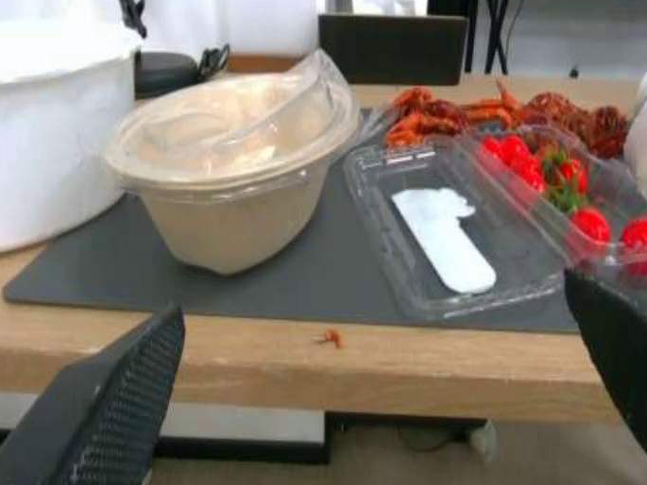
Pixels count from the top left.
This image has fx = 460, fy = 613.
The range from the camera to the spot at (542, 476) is 115.6 cm.
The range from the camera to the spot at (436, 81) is 74.1 cm.
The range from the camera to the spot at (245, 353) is 23.8 cm.
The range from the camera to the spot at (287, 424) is 115.7 cm.
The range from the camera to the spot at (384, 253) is 30.5 cm.
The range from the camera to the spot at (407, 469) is 116.7 cm.
